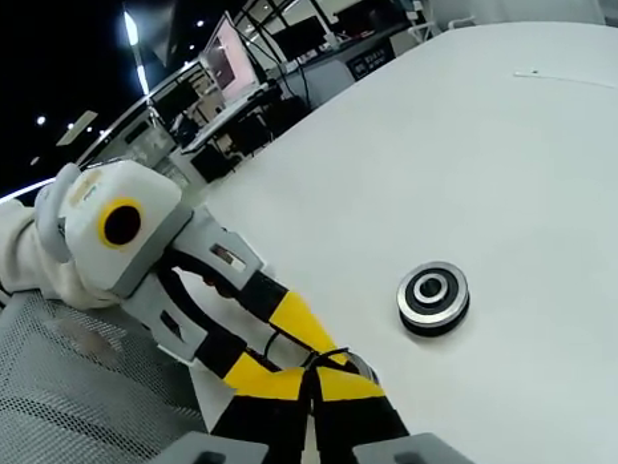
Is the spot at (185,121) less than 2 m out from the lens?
No.

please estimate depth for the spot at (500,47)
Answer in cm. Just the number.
41.7

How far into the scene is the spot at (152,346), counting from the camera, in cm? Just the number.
24.7

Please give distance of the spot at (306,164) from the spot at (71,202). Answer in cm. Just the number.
34.3

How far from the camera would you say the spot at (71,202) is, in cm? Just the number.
11.1

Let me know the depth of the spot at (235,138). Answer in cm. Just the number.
372.8

